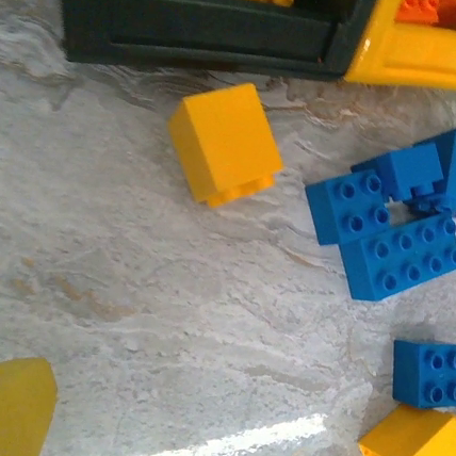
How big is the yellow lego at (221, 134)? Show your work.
Actual size ≈ 4.3 cm
Edge pixels: (207, 93), (242, 196)
Apparent size = sqrt((242 - 207)^2 + (196 - 93)^2) = 109 px
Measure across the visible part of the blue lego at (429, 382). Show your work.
Actual size ≈ 3.2 cm
Edge pixels: (429, 408), (431, 343)
Apparent size = sqrt((431 - 429)^2 + (408 - 343)^2) = 65 px
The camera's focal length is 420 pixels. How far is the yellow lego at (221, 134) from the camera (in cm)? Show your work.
Distance from the camera = focal length * actual size / apparent size = 420 * 4.3 / 109 = 16.6 cm
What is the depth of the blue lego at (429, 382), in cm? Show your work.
Distance from the camera = focal length * actual size / apparent size = 420 * 3.2 / 65 = 20.7 cm
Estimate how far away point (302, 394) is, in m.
0.202
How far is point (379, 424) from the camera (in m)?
0.217
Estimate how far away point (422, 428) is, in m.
0.202
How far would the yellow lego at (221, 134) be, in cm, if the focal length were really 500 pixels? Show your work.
Distance from the camera = focal length * actual size / apparent size = 500 * 4.3 / 109 = 19.7 cm
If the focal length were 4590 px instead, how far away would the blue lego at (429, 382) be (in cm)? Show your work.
Distance from the camera = focal length * actual size / apparent size = 4590 * 3.2 / 65 = 226.0 cm
